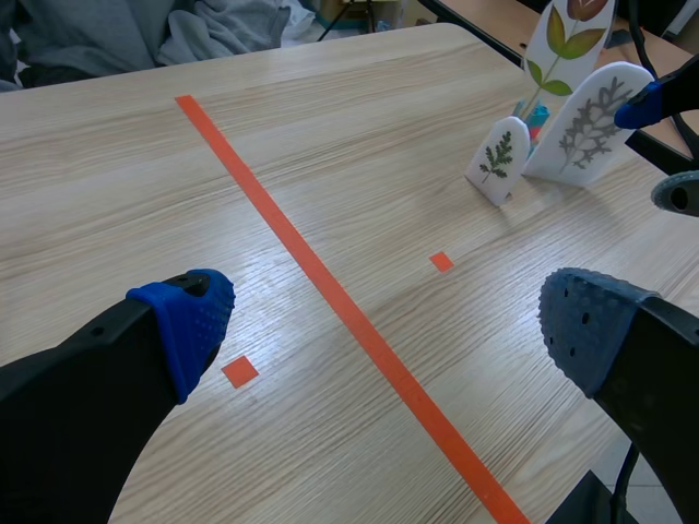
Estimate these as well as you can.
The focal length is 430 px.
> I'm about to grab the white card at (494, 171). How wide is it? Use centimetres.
Somewhere near 5.4 centimetres.
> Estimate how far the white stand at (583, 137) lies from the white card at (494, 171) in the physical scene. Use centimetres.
About 11.2 centimetres.
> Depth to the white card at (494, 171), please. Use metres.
Its depth is about 0.472 metres.
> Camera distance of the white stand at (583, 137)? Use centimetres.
47.9 centimetres from the camera.
